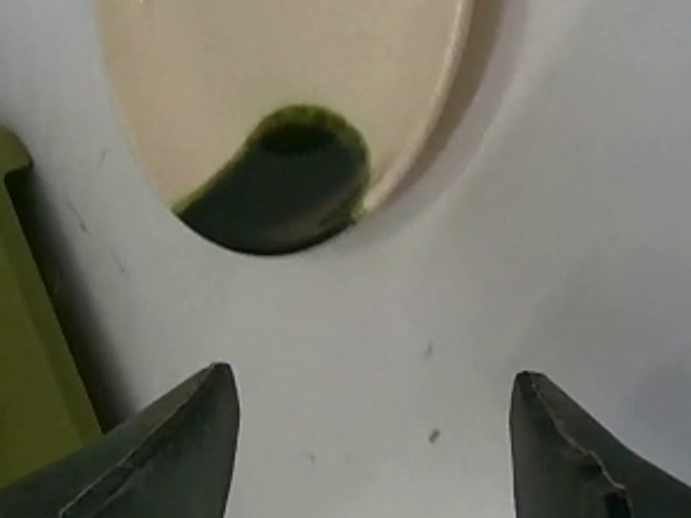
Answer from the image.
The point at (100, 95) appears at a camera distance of 32.6 centimetres.
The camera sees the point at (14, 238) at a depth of 34.5 centimetres.
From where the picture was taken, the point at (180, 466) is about 11.5 centimetres away.
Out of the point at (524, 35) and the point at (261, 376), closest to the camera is the point at (524, 35).
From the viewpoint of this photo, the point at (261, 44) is 24.7 centimetres away.
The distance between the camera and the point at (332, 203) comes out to 22.5 centimetres.
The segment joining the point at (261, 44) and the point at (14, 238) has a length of 14.9 centimetres.
